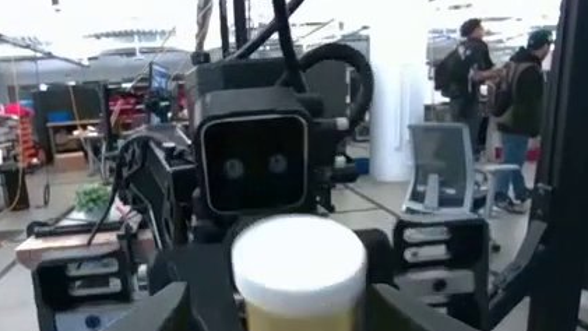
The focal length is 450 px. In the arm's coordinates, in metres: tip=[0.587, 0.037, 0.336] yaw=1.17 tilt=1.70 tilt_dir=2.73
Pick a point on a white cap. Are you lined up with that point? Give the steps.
White cap: at (296, 253)
Going straight down, the gripper lands at: (287, 305)
Gap right in the image ≈ 0.003 m
Gap up in the image ≈ -0.005 m (measured parallel to the ground, though from here the point appears above the landing spot)
Image right, in the arm's axes = (cos(yaw), sin(yaw)) = (cos(1.17), sin(1.17)) = (0.390, 0.921)
Image up, in the arm's axes = (-sin(yaw), cos(yaw)) = (-0.921, 0.390)
Move = gap right × image right + gap up × image up = 0.003 × (0.390, 0.921) + (-0.005) × (-0.921, 0.390) = (0.006, 0.001) m
New position = tip + move = (0.587, 0.037) + (0.006, 0.001) = (0.593, 0.038) m
Distance to move = √(0.006² + 0.001²) = 0.006 m
Lined up (within 0.02 m)? 0.006 < 0.02, so yes
